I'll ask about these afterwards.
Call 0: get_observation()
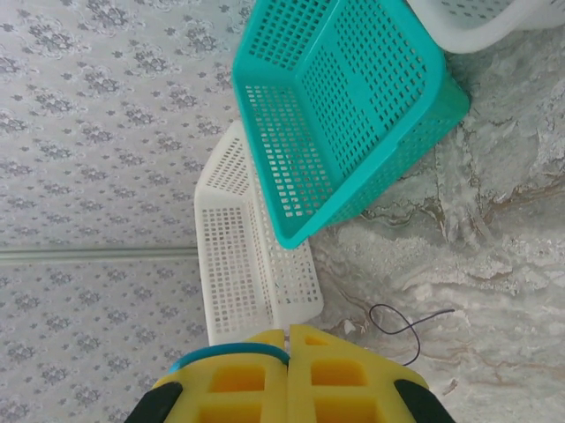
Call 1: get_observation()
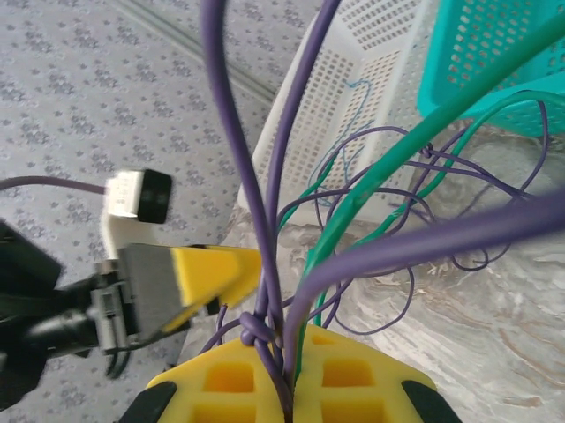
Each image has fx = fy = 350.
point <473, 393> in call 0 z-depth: 31.2 cm
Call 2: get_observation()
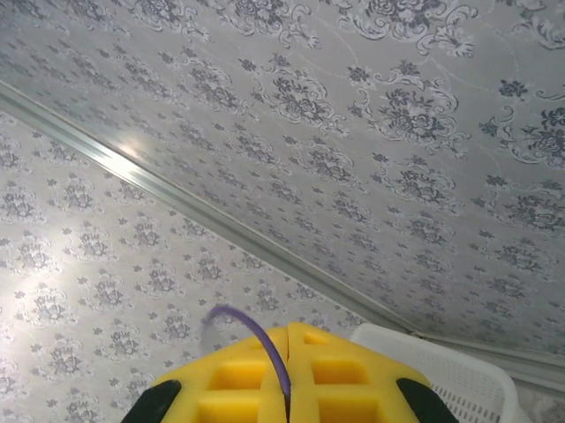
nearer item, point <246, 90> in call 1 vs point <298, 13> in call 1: point <298, 13> in call 1
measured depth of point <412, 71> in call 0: 37.6 cm
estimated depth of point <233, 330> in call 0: 62.3 cm
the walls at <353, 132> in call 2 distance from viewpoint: 27.7 cm
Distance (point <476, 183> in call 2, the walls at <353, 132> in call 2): 10.3 cm
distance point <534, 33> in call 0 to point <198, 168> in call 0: 63.7 cm
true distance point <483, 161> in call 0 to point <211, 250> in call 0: 50.4 cm
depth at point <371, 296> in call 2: 70.3 cm
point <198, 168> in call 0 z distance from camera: 77.4 cm
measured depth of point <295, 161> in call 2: 35.9 cm
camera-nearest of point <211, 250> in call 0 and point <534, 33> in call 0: point <534, 33> in call 0
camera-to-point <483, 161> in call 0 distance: 31.1 cm
